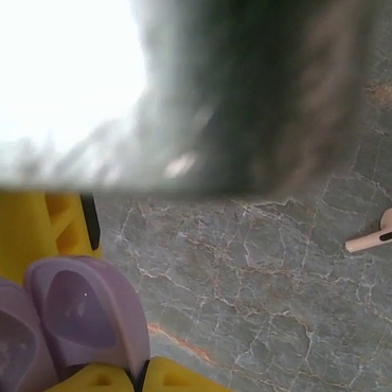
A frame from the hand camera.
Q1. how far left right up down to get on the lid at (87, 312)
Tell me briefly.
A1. Roughly 0.4 inches to the left and 0.9 inches up.

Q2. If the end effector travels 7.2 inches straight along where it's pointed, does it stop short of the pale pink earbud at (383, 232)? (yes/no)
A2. no

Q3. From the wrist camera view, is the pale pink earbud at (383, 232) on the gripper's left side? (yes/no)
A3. no

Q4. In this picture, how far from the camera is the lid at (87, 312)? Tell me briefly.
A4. The depth is 3.2 inches.

